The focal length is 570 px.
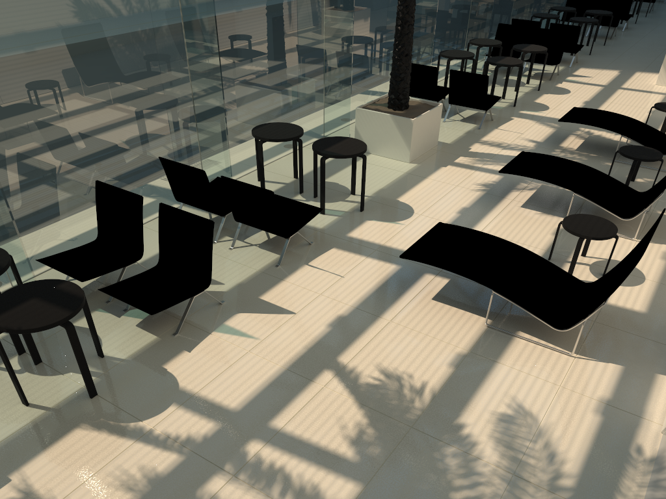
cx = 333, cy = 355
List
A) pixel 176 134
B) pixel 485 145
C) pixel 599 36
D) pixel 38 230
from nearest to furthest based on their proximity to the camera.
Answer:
1. pixel 38 230
2. pixel 176 134
3. pixel 485 145
4. pixel 599 36

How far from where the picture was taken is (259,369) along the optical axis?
16.1 ft

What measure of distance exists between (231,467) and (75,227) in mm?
3711

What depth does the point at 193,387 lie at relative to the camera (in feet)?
15.5

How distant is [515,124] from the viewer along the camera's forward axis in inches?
402

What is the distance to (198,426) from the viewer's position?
437 centimetres

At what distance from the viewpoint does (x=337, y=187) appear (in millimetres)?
7927

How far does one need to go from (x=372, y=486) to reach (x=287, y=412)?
963 millimetres

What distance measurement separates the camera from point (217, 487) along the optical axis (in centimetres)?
393

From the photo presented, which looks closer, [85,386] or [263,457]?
[263,457]

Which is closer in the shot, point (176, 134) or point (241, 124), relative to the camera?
point (176, 134)

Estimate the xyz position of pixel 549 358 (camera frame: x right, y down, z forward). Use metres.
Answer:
(1.94, 0.04, 5.07)

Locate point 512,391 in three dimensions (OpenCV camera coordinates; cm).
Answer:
(150, 31, 473)

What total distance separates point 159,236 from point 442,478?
357 centimetres

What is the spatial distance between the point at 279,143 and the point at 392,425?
19.0 feet

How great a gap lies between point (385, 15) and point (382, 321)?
699 cm

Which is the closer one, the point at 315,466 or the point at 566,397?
the point at 315,466

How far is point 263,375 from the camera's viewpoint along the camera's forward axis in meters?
4.84

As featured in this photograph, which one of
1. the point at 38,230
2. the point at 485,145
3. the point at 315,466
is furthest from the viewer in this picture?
the point at 485,145

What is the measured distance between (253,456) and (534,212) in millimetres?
5240

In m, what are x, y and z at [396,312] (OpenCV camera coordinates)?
(0.63, -0.42, 5.60)

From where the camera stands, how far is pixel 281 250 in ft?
21.4

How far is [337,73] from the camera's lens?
345 inches
